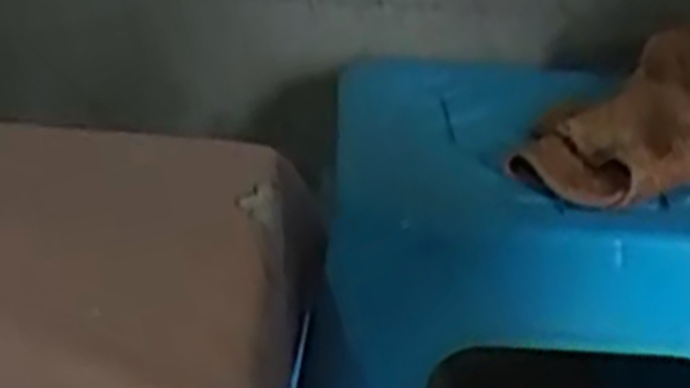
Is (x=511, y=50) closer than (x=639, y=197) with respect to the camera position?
No

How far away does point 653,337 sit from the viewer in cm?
69.9

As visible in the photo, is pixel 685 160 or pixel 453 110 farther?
pixel 453 110

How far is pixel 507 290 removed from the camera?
2.231 ft

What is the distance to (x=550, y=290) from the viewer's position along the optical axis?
677mm

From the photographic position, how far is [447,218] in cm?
69.0

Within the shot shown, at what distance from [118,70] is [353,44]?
0.19m

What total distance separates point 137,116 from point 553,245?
0.53 meters

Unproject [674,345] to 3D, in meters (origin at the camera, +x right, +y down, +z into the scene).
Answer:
(0.185, 0.085, 0.702)

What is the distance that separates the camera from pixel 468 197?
0.71 metres

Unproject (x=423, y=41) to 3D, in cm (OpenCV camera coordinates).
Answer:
(6.1, -11.9, 98.9)

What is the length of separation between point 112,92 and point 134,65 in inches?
1.88

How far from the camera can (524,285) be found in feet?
2.22

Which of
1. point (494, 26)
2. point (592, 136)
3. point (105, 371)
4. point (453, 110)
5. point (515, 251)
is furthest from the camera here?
point (494, 26)

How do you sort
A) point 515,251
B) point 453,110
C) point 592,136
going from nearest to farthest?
point 515,251, point 592,136, point 453,110

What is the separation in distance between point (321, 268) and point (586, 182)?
0.16 m

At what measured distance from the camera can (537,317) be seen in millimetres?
684

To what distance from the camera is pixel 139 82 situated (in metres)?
1.05

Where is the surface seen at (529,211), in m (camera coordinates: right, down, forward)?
(0.102, 0.010, 0.698)

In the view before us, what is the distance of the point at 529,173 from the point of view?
718 mm

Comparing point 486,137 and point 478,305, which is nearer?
point 478,305

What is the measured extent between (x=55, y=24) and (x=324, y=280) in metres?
0.32

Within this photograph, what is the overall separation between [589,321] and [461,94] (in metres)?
0.22
